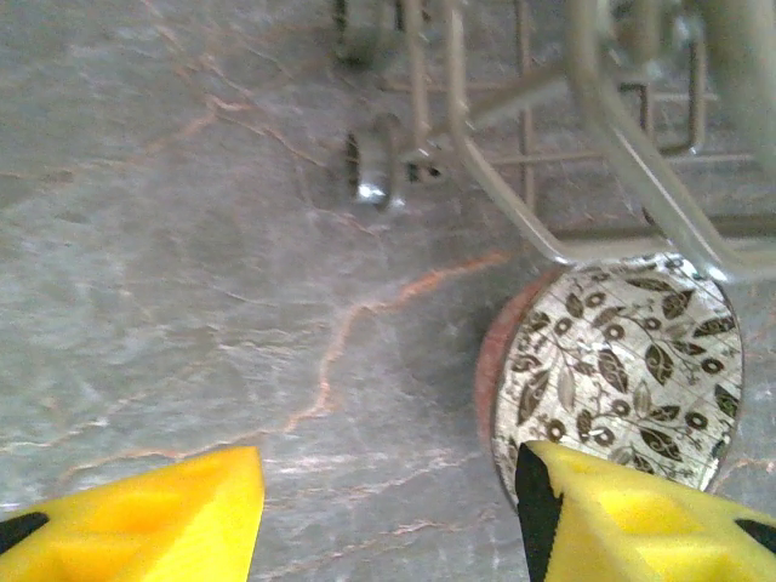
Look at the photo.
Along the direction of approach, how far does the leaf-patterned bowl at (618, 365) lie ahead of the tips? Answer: 116 mm
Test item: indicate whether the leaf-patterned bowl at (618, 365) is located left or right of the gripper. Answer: Right
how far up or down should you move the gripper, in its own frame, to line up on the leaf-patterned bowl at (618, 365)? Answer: Down 55 mm
